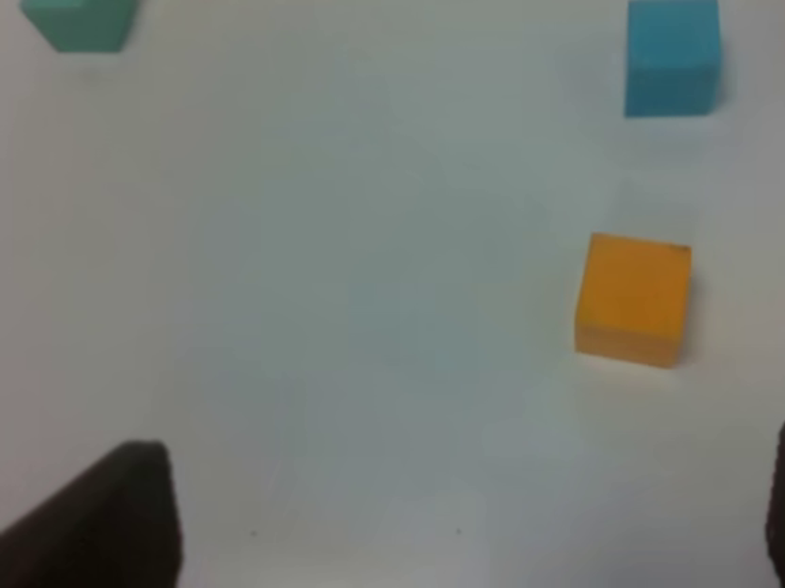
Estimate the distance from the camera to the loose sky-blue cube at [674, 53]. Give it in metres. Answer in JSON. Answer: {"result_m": 0.366}
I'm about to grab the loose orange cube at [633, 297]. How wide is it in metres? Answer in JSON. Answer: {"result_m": 0.041}
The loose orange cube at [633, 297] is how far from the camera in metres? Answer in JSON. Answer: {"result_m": 0.322}
